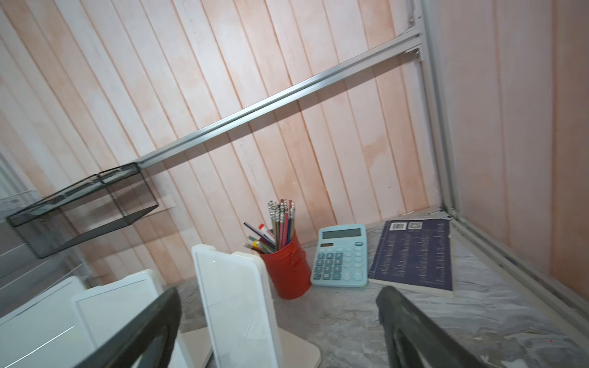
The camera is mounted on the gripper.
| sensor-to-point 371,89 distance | 49.3 centimeters. |
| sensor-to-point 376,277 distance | 40.7 centimeters. |
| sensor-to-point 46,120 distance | 59.6 centimeters. |
